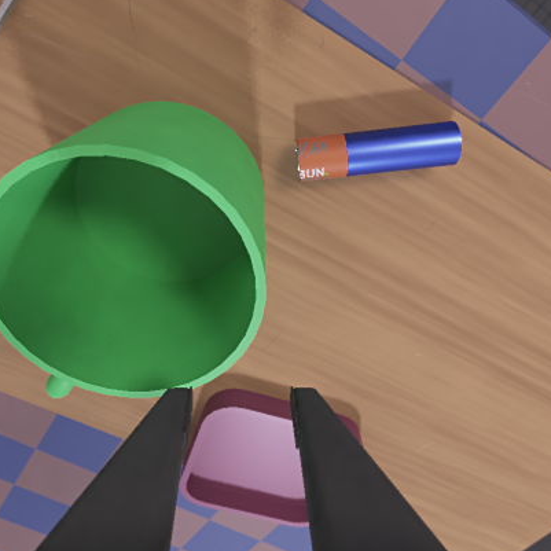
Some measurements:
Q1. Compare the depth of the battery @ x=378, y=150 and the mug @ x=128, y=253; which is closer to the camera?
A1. the battery

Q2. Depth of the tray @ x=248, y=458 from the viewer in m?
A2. 0.288 m

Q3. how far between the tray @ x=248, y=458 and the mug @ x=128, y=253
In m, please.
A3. 0.161 m

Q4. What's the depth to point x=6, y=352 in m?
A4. 0.243 m

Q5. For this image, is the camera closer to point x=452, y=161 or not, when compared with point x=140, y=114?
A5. no

